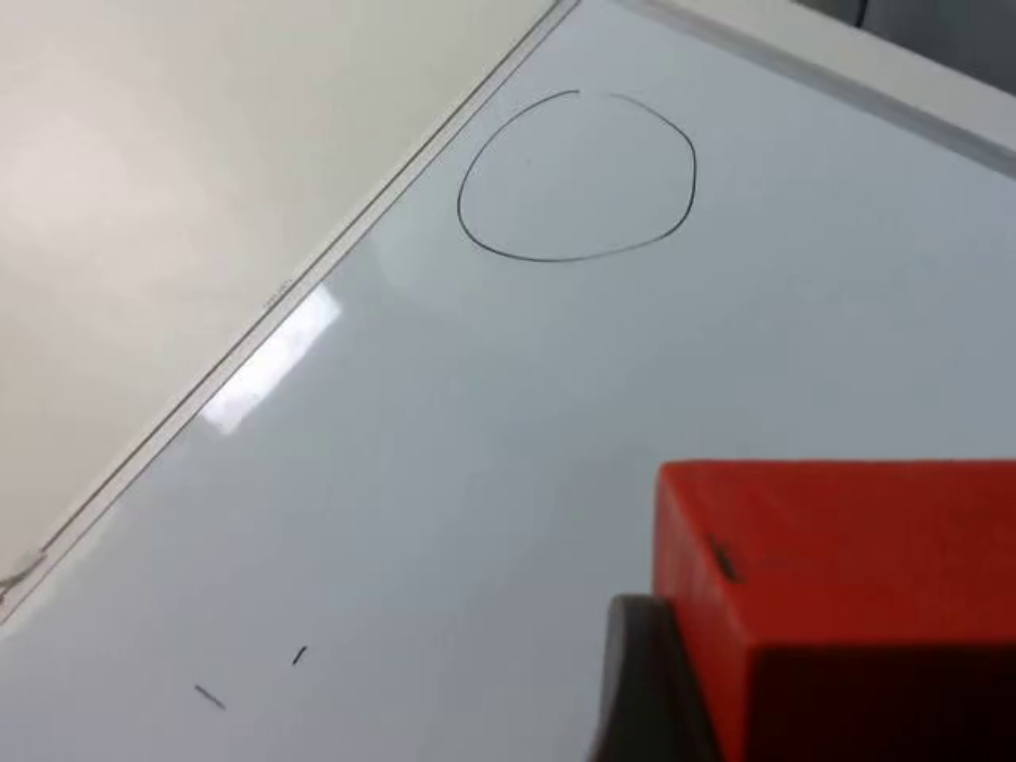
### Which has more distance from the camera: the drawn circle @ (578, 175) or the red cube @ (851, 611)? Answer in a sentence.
Given the red cube @ (851, 611) and the drawn circle @ (578, 175), the farther one from the lens is the drawn circle.

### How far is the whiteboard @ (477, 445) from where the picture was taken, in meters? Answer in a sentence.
The whiteboard @ (477, 445) has a depth from the camera of 0.474 meters.

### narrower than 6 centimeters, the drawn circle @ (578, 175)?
No.

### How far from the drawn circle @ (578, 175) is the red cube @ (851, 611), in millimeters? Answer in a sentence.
Going straight from the red cube @ (851, 611) to the drawn circle @ (578, 175) covers 485 millimeters.

